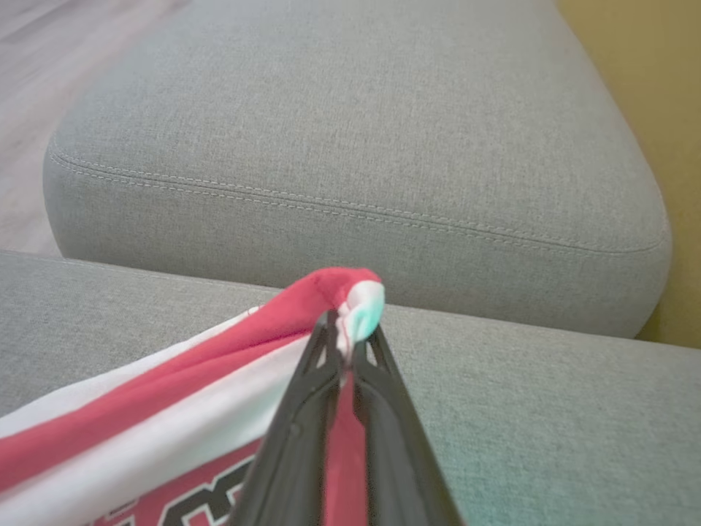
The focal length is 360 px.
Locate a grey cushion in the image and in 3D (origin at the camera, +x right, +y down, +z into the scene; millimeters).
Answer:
(349,146), at (-1, -88, 283)

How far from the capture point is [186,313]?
0.570 feet

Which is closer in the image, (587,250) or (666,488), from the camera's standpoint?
(666,488)

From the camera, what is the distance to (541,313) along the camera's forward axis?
28.6cm

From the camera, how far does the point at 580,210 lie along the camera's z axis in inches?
10.67

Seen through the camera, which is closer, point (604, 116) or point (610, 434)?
point (610, 434)

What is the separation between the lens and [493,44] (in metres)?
0.398

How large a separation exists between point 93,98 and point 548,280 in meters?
0.415

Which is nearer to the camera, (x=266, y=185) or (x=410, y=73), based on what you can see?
(x=266, y=185)

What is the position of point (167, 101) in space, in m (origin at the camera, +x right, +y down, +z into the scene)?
(-0.152, -0.134, 0.304)

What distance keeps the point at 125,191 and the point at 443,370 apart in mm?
271

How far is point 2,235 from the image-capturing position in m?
0.658

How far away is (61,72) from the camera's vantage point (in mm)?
1055

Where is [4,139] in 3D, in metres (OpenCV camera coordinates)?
(-0.832, -0.298, 0.840)

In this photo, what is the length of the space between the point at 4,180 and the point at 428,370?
101.6 cm

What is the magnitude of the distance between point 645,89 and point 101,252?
0.603 meters

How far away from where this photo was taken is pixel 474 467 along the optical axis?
0.125 metres

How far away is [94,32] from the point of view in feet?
4.073
